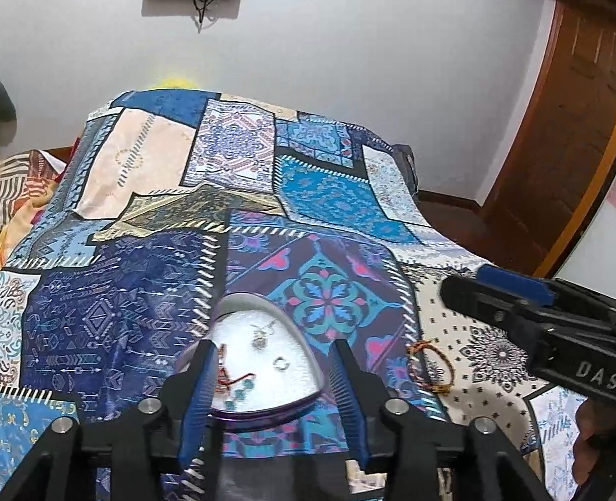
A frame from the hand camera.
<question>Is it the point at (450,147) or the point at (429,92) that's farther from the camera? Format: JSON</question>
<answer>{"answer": "point at (450,147)"}</answer>
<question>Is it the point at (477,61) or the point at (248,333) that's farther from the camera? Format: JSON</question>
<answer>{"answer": "point at (477,61)"}</answer>
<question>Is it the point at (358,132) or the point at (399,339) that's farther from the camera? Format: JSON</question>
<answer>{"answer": "point at (358,132)"}</answer>
